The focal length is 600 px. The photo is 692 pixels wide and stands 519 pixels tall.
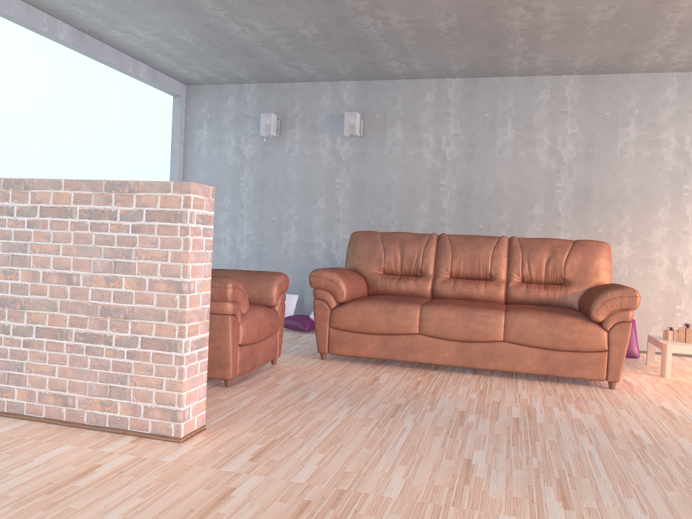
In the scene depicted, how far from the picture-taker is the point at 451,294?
4597mm

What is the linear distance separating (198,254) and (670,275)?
14.5 ft

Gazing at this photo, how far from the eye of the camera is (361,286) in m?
4.66

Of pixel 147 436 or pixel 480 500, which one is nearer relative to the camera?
pixel 480 500

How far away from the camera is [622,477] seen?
2.28 m

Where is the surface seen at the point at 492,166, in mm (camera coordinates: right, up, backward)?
(1383, 874, -5638)

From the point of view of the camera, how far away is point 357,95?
598 cm

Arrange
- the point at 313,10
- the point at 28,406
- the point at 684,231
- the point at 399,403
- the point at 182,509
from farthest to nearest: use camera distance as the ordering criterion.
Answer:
the point at 684,231
the point at 313,10
the point at 399,403
the point at 28,406
the point at 182,509

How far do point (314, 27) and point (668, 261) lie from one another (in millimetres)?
3616

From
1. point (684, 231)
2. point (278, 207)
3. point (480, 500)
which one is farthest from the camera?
point (278, 207)

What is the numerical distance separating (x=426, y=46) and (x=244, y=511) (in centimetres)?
403

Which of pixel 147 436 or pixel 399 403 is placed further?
pixel 399 403

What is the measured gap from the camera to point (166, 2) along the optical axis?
4.20 metres

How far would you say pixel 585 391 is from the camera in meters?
3.70

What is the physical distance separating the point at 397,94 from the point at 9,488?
4856mm

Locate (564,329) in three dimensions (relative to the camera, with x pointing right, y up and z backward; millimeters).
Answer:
(1393, -446, -3819)

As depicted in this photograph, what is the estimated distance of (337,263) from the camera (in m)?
6.05

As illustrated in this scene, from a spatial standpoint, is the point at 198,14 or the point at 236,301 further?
the point at 198,14

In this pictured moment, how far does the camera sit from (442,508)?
1932 millimetres

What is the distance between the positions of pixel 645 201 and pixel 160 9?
4301mm

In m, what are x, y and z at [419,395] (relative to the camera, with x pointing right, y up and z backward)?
(0.42, -0.77, -3.40)

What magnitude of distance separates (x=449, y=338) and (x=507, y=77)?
285 cm

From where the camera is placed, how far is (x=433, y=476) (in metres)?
2.20
